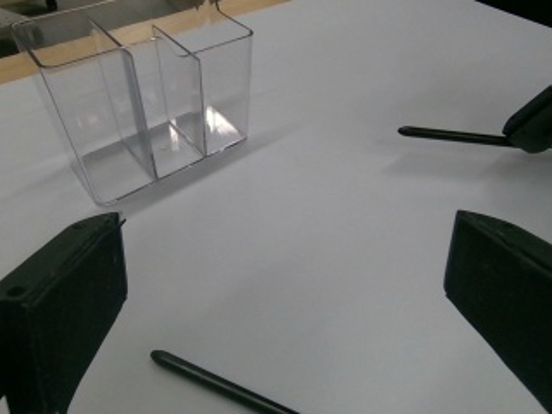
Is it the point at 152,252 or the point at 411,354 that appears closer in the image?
the point at 411,354

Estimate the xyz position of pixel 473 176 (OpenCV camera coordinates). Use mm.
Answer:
(148, -23, 294)

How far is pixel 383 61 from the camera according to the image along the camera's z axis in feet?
1.33

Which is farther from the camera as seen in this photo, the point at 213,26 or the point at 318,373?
the point at 213,26

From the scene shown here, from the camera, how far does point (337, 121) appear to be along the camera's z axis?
32.6 cm

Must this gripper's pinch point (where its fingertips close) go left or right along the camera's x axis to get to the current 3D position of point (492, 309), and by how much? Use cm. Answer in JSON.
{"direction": "right", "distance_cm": 4.6}

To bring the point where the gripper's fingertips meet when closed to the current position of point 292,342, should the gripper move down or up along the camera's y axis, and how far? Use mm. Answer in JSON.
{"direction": "down", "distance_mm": 63}

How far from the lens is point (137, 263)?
8.57 inches

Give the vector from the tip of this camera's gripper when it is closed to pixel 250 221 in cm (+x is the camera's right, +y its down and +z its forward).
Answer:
(-1.8, 0.2, 13.3)

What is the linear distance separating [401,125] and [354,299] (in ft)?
0.59

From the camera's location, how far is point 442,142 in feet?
1.05

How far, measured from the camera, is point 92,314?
7.5cm

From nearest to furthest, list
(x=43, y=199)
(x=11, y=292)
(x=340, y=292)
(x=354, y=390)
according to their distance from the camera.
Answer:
(x=11, y=292) → (x=354, y=390) → (x=340, y=292) → (x=43, y=199)

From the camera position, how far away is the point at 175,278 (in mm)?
214

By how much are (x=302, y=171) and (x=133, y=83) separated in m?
0.13

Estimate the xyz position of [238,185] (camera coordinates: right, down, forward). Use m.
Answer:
(-0.027, -0.015, 0.268)

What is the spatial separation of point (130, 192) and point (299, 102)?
17.3cm

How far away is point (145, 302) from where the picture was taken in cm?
20.2

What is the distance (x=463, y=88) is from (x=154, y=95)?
306 mm

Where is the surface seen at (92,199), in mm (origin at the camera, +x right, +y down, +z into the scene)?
(-124, -5, 242)

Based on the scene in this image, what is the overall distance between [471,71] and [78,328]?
44.1 centimetres

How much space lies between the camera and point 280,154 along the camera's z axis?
29.2 cm

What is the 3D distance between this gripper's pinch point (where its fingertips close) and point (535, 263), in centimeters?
6.3

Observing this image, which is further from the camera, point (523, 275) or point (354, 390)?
point (354, 390)

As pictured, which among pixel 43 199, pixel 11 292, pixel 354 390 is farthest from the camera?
pixel 43 199

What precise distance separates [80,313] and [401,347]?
0.17m

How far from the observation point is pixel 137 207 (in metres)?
0.24
